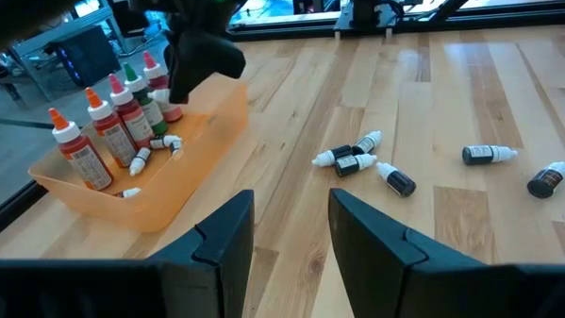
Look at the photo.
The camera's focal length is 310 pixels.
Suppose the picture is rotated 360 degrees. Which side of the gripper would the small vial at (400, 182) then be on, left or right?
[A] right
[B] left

[A] right

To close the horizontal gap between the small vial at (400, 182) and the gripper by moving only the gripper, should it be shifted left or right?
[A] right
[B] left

[A] right

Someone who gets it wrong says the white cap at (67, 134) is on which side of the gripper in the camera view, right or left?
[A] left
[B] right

[B] right

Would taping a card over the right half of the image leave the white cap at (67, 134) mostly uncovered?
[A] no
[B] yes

[B] yes

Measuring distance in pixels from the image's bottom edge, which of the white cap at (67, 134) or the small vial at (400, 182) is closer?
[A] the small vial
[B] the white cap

[A] the small vial

